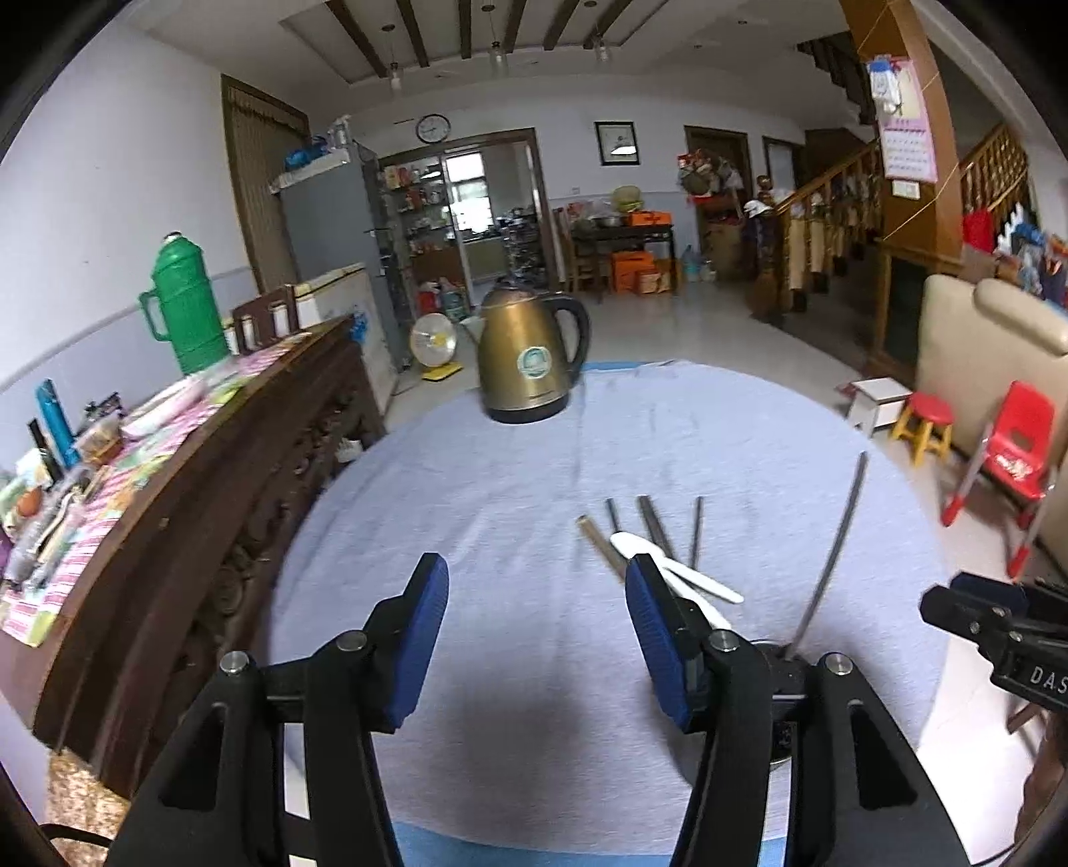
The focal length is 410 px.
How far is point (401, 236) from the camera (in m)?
3.369
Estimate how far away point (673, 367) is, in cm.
78.7
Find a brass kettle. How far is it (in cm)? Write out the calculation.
Location: (528, 374)
Opposite edges: (528, 421), (537, 293)
Apparent size = √((537 - 528)² + (421 - 293)²) = 128 px
True size ≈ 21.3 cm
Depth = focal length × true size / apparent size = 410 × 21.3 / 128 = 68.2 cm
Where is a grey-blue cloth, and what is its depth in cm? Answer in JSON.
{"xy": [539, 739], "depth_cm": 26.4}
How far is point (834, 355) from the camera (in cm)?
211.4
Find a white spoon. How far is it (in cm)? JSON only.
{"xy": [625, 543], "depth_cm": 42.3}
